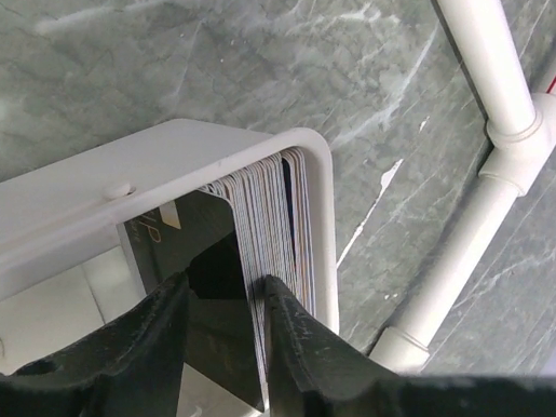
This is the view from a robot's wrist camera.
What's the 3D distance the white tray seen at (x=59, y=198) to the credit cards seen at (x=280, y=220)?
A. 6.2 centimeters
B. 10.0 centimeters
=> A
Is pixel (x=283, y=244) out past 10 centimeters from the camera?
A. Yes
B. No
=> A
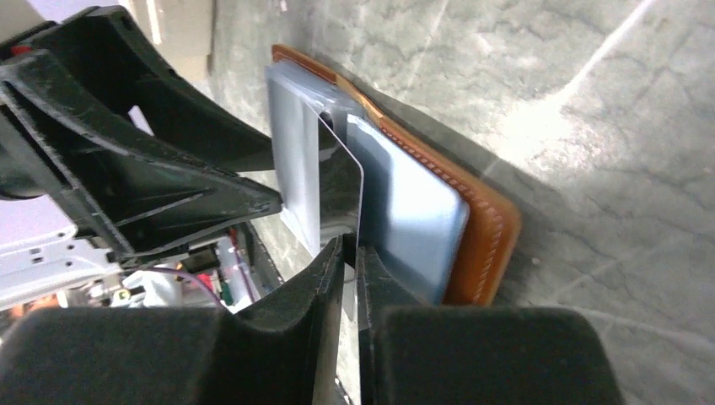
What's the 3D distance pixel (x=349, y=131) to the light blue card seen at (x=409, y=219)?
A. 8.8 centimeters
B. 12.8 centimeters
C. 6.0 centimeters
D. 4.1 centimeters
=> D
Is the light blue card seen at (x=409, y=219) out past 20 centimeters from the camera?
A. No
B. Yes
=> A
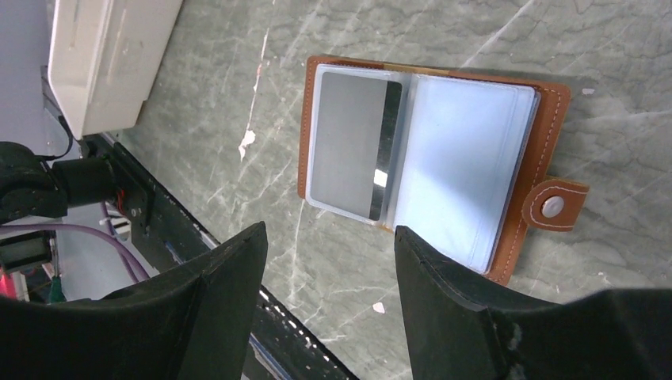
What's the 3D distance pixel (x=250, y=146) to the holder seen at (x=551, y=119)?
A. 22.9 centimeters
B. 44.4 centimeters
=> A
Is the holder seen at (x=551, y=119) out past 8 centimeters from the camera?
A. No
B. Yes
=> B
